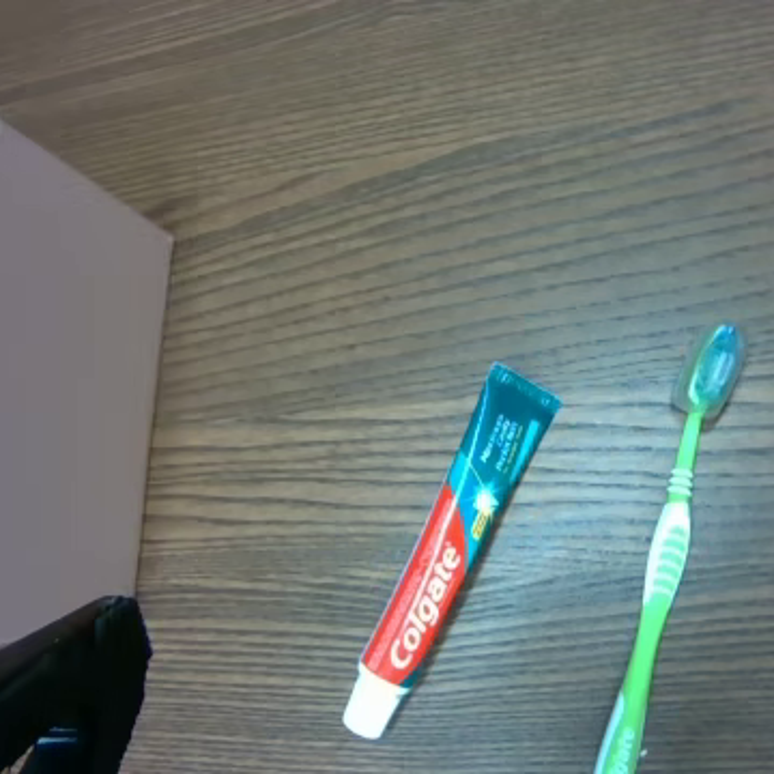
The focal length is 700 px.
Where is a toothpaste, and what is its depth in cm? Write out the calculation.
Pixel: (512, 411)
Edges: (353, 731), (528, 381)
Size in the image = √((528 - 353)² + (731 - 381)²) = 391 px
Actual size ≈ 14.6 cm
Depth = focal length · actual size / size in the image = 700 · 14.6 / 391 = 26.1 cm
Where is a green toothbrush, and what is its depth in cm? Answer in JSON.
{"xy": [710, 375], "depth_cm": 25.0}
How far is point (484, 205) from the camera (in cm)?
31.2
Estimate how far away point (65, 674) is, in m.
0.08
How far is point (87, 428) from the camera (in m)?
0.28
